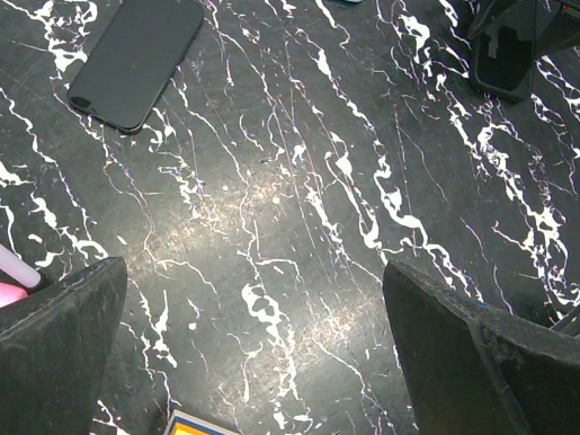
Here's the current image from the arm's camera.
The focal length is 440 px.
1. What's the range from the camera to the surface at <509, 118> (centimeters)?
51.1 cm or so.
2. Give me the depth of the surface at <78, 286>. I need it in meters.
0.110 m or so.
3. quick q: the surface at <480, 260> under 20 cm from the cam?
No.
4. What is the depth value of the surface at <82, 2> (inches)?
The surface at <82, 2> sits about 15.6 in away.
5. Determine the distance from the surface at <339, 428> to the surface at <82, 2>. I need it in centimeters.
About 45.6 cm apart.
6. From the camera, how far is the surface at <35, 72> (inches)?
It's 14.7 in away.
